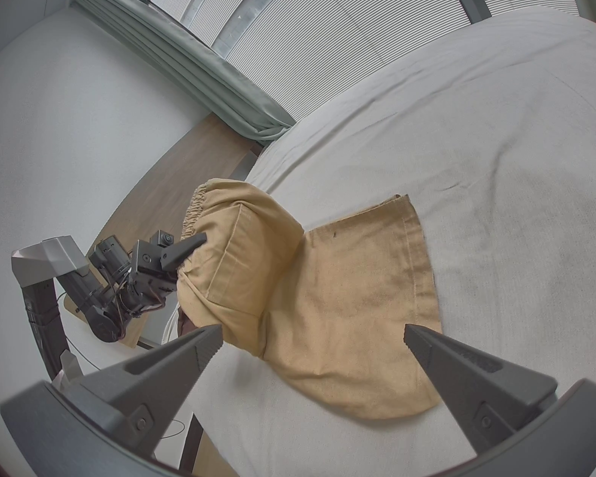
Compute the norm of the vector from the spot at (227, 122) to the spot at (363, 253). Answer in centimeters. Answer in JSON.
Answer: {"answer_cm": 136.4}
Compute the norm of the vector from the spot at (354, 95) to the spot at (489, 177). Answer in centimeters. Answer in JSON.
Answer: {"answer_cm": 78.0}
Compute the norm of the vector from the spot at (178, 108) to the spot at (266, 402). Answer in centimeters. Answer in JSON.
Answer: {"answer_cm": 156.5}
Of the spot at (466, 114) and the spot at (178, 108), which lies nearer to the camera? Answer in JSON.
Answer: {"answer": "spot at (466, 114)"}
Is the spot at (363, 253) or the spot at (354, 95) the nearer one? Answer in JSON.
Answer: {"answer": "spot at (363, 253)"}
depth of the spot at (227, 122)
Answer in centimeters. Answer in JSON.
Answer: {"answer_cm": 118.8}
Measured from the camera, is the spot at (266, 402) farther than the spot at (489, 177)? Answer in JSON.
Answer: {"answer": true}
